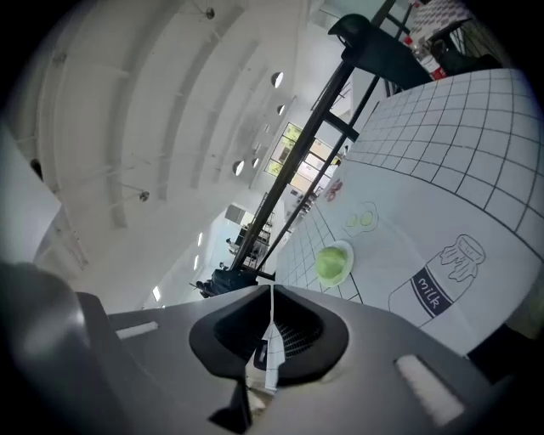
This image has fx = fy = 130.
Compare the depth of point 381,200 and point 211,107. Which is farther?
Point 211,107
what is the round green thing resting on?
the round green thing is resting on a small white plate on the table.
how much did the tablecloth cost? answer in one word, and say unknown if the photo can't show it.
unknown
How far is the vegetable at 331,263 to point 287,204? Measure in m.
6.656 m
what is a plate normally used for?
a plate is normally used for holding or serving food.
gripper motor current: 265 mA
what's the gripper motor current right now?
the gripper motor current is 265 mA.
